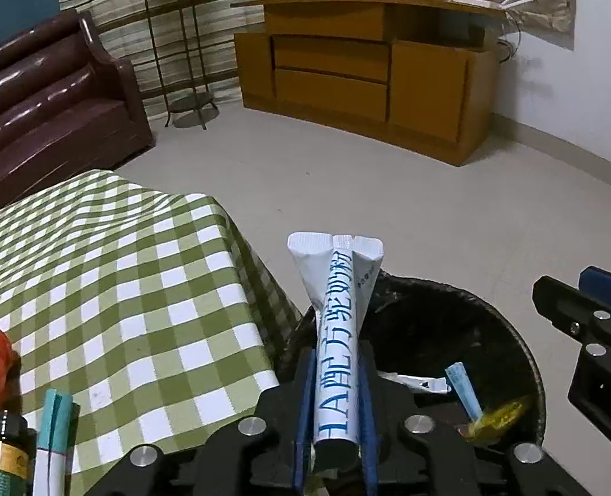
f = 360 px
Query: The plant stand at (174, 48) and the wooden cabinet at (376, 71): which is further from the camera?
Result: The plant stand.
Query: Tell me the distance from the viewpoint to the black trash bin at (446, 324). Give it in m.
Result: Approx. 0.310 meters.
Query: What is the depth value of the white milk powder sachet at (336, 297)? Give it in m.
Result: Approx. 0.120 meters.
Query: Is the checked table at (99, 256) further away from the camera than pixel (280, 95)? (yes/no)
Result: No.
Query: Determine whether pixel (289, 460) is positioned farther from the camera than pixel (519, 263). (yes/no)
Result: No.
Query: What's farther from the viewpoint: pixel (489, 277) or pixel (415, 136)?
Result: Pixel (415, 136).
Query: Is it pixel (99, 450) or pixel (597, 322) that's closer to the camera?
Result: Pixel (597, 322).
